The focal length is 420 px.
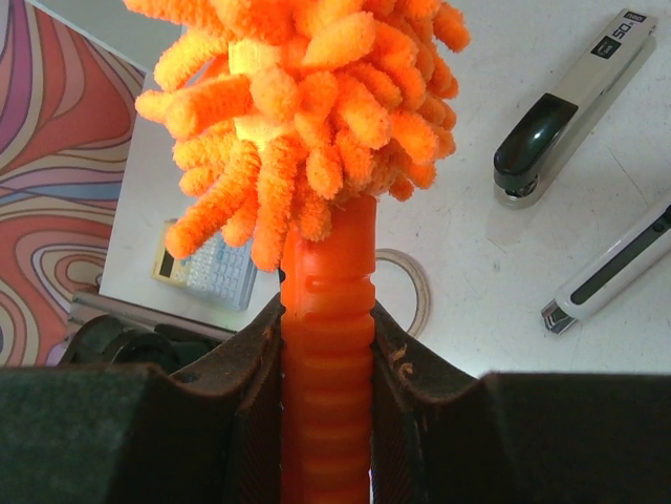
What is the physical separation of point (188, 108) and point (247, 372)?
0.051m

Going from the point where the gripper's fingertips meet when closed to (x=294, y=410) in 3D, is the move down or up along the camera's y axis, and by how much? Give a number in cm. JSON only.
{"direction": "down", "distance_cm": 2.0}

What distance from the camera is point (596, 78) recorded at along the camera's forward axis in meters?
0.278

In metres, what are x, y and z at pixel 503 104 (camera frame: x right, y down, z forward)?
(0.144, -0.129, 0.351)

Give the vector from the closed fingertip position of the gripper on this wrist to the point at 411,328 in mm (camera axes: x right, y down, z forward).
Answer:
(67, 44, 204)

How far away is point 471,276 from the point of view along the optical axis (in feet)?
1.121

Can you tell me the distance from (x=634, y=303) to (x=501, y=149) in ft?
0.460

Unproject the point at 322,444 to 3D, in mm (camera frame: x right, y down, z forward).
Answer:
(-3, 46, 101)

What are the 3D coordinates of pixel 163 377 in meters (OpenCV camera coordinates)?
(-0.017, 0.012, 0.041)

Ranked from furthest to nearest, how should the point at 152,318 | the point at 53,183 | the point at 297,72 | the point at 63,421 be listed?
the point at 53,183 > the point at 152,318 > the point at 297,72 > the point at 63,421

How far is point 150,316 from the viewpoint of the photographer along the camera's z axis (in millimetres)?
536

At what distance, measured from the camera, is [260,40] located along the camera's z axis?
0.083m

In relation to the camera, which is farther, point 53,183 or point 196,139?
point 53,183

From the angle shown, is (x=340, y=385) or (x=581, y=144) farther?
(x=581, y=144)

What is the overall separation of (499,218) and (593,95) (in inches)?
4.20

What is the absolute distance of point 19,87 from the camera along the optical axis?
55.4 cm

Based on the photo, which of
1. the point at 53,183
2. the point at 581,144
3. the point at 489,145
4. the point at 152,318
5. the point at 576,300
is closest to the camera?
the point at 576,300

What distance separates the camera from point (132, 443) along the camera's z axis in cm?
3.5

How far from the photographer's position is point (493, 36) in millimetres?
365

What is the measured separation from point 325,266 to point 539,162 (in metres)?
0.238

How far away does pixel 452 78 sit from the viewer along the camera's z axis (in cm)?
11.0

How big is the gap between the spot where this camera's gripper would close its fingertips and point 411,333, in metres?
0.218

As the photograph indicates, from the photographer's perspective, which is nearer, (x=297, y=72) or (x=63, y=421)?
(x=63, y=421)

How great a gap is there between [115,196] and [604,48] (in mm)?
674

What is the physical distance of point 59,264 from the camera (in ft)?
2.016

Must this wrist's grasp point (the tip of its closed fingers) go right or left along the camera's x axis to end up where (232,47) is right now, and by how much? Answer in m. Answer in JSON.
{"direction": "left", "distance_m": 0.021}

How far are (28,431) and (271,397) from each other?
5.8 cm
